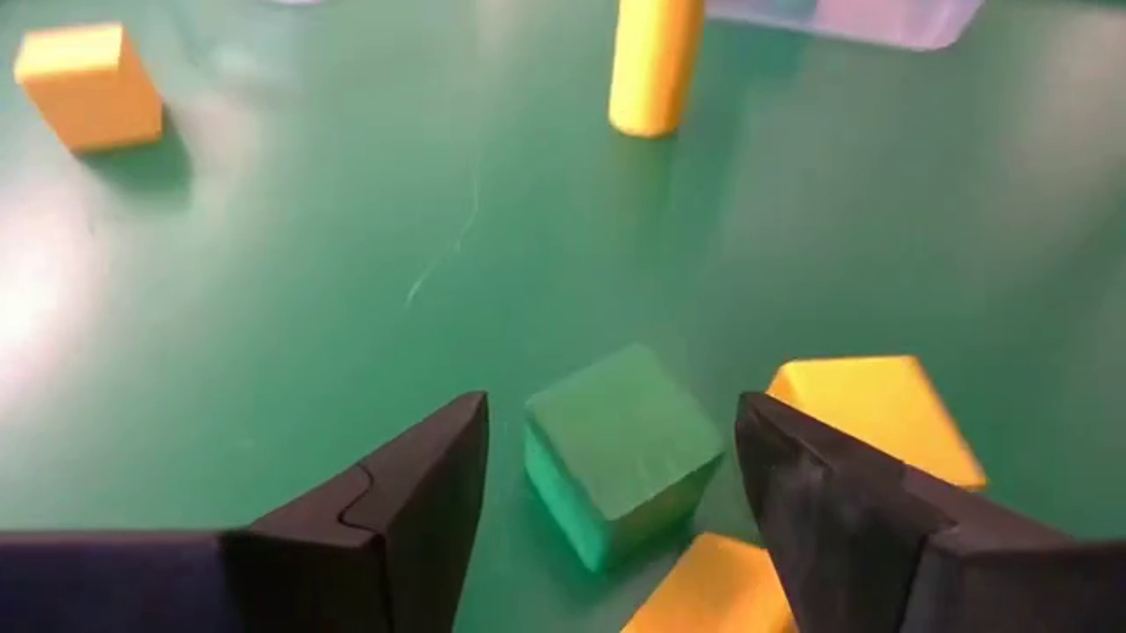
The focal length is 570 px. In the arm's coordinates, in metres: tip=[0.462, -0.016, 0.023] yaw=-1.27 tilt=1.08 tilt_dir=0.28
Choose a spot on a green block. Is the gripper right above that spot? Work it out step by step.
Green block: at (623, 449)
Going straight down, the gripper lands at: (619, 421)
Error right in the picture ≈ 0.000 m
Error up in the picture ≈ -0.006 m
Picture right, in the arm's axes = (cos(yaw), sin(yaw)) = (cos(-1.27), sin(-1.27)) = (0.296, -0.955)
Picture up, in the arm's axes = (-sin(yaw), cos(yaw)) = (0.955, 0.296)
Move = error right × picture right + error up × picture up = 0.000 × (0.296, -0.955) + (-0.006) × (0.955, 0.296) = (-0.006, -0.002) m
Target = tip + move = (0.462, -0.016) + (-0.006, -0.002) = (0.456, -0.018) m
Length of the move = √((-0.006)² + (-0.002)²) = 0.006 m
Lined up (within 0.02 m)? 0.006 < 0.02, so yes
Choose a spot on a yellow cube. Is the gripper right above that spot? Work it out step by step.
Yellow cube: at (716, 596)
Going straight down, the gripper lands at: (619, 421)
Error right in the picture ≈ 0.019 m
Error up in the picture ≈ -0.026 m
Picture right, in the arm's axes = (cos(yaw), sin(yaw)) = (cos(-1.27), sin(-1.27)) = (0.296, -0.955)
Picture up, in the arm's axes = (-sin(yaw), cos(yaw)) = (0.955, 0.296)
Move = error right × picture right + error up × picture up = 0.019 × (0.296, -0.955) + (-0.026) × (0.955, 0.296) = (-0.019, -0.026) m
Target = tip + move = (0.462, -0.016) + (-0.019, -0.026) = (0.443, -0.042) m
Length of the move = √((-0.019)² + (-0.026)²) = 0.032 m
Lined up (within 0.02 m)? 0.032 ≥ 0.02, so no
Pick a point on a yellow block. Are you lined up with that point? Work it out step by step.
Yellow block: at (83, 80)
Going straight down, the gripper lands at: (619, 421)
Error right in the picture ≈ -0.177 m
Error up in the picture ≈ 0.135 m
Picture right, in the arm's axes = (cos(yaw), sin(yaw)) = (cos(-1.27), sin(-1.27)) = (0.296, -0.955)
Picture up, in the arm's axes = (-sin(yaw), cos(yaw)) = (0.955, 0.296)
Move = error right × picture right + error up × picture up = -0.177 × (0.296, -0.955) + 0.135 × (0.955, 0.296) = (0.077, 0.209) m
Target = tip + move = (0.462, -0.016) + (0.077, 0.209) = (0.539, 0.193) m
Length of the move = √(0.077² + 0.209²) = 0.223 m
Lined up (within 0.02 m)? 0.223 ≥ 0.02, so no
